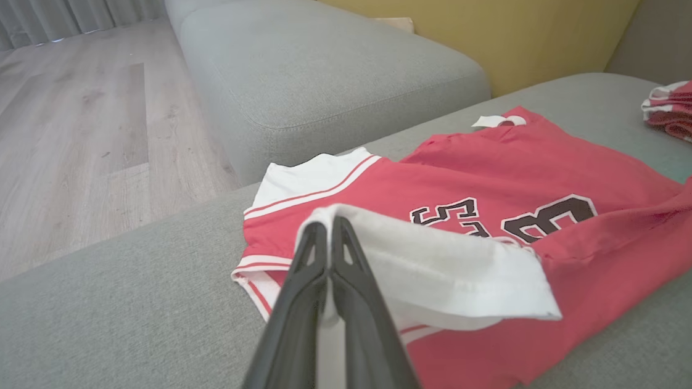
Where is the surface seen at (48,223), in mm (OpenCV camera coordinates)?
(-858, 83, 790)

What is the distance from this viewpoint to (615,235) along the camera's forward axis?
21.3 centimetres

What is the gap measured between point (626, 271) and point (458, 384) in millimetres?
147

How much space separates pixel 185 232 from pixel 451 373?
25.6 centimetres

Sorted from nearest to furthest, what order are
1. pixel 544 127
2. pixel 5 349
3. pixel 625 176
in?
pixel 5 349 → pixel 625 176 → pixel 544 127

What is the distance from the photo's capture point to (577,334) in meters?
0.182

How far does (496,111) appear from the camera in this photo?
0.460 m

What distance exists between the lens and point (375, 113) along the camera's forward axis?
562mm

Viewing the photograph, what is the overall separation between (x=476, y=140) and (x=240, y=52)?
63.2 centimetres

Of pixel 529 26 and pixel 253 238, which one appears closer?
pixel 253 238

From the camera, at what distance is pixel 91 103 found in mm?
1382

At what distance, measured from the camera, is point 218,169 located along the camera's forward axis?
968 mm

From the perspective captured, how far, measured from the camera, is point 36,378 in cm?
18.3

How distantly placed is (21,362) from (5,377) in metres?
0.013

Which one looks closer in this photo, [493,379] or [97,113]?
[493,379]

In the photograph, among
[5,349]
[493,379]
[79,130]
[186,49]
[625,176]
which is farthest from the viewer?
[79,130]

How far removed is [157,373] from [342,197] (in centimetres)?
19.8

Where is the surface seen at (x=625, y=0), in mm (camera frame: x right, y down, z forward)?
(583, -406, 632)

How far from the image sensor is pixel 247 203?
0.317m

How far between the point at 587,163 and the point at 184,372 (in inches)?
15.40

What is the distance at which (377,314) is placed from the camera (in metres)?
0.068

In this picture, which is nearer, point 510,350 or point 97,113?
point 510,350

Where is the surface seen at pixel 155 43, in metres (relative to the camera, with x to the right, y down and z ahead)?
(-1.388, -1.108, 2.101)
